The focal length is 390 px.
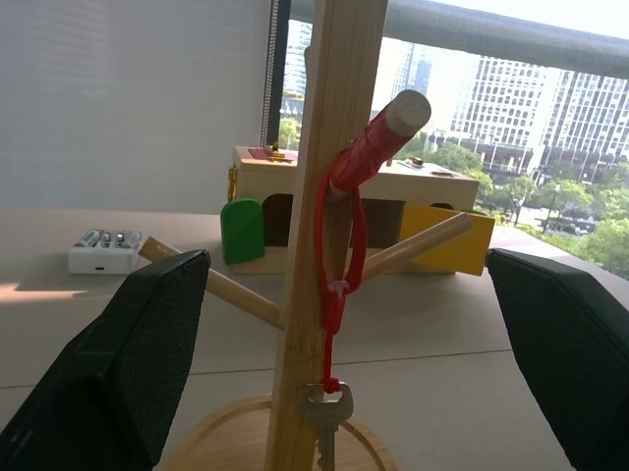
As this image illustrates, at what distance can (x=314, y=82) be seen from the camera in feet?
0.413

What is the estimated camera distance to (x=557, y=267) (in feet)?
0.263

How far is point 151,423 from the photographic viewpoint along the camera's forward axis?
0.226ft

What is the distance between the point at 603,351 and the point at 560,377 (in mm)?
12

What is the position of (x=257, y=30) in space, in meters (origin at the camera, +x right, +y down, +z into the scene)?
(-0.114, -0.409, 0.762)

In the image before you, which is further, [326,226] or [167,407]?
[326,226]

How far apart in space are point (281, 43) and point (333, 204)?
0.723m

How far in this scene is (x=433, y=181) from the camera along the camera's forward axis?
1.532 feet

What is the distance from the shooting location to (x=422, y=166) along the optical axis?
0.527m

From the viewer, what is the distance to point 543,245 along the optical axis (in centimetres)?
69.9

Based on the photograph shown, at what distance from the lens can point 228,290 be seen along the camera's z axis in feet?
0.557

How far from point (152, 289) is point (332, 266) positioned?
87mm

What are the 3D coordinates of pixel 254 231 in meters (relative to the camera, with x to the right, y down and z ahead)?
(-0.067, -0.006, 0.428)

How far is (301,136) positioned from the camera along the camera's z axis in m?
0.138

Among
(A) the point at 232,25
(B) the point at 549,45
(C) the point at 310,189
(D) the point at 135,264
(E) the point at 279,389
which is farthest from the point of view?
(B) the point at 549,45

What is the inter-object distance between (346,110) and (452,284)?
0.438 meters

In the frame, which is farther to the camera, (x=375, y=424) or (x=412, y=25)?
(x=412, y=25)
